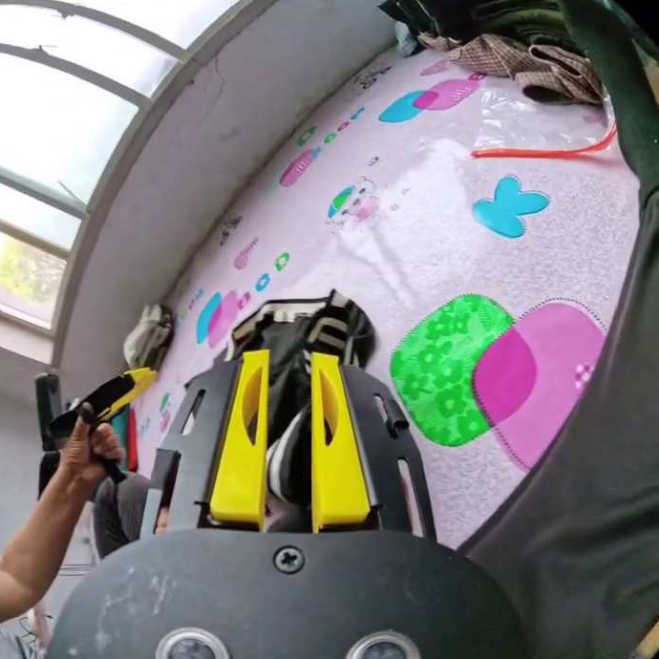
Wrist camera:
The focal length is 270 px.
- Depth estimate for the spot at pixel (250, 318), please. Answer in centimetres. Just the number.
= 52.7
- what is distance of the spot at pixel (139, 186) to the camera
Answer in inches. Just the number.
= 32.5
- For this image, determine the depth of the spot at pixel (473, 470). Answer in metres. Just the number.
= 0.224
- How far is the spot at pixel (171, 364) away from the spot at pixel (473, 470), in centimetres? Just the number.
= 91.3
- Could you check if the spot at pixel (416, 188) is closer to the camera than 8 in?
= No.
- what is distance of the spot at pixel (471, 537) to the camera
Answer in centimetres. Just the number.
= 19.2
